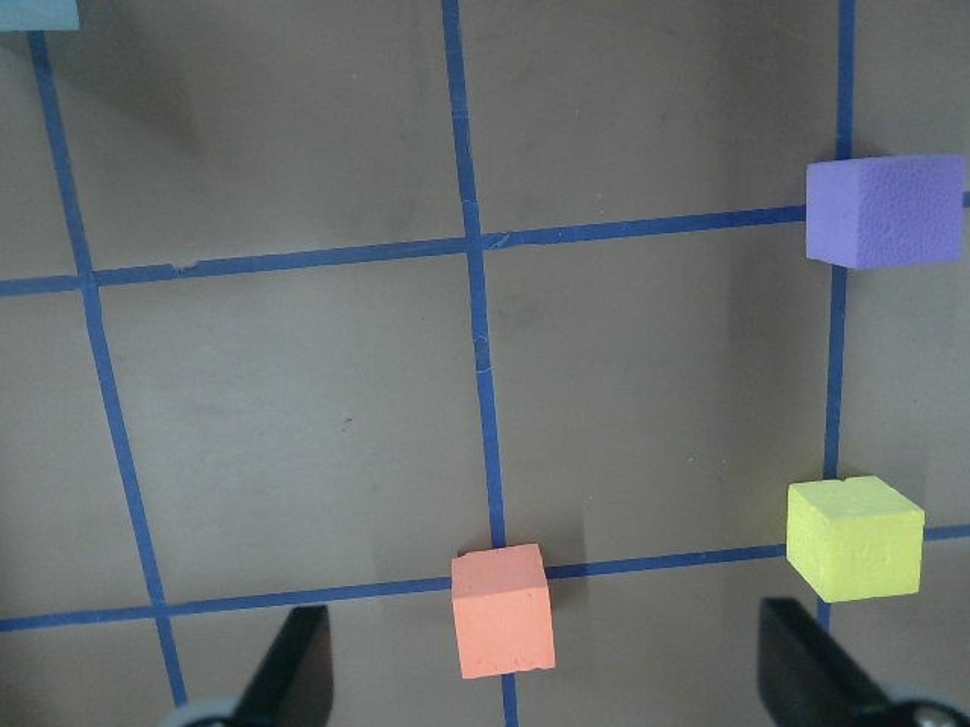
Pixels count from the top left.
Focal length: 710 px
Q: Still short of the coral-orange foam cube at (500, 589) after the jaws advance 20 cm straight ahead?
A: Yep.
